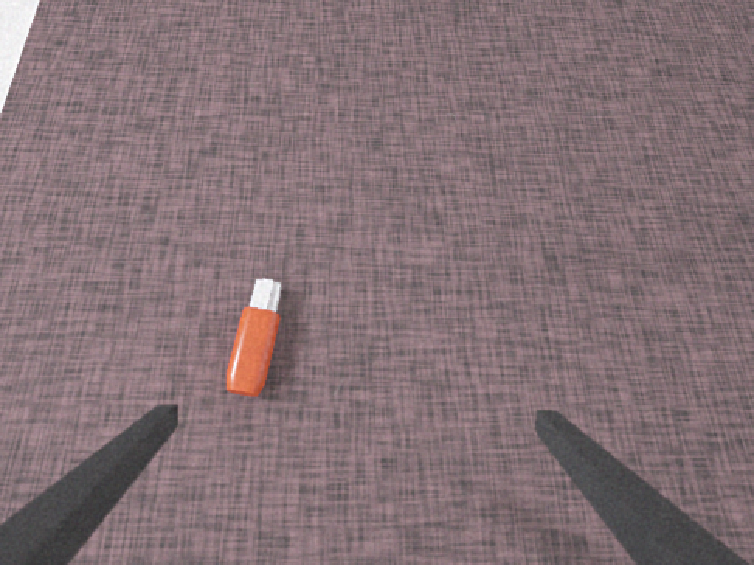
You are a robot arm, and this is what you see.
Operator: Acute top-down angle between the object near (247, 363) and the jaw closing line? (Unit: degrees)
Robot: 82
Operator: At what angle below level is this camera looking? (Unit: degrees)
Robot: 67
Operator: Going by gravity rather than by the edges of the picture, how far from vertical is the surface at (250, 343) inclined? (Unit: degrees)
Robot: 89
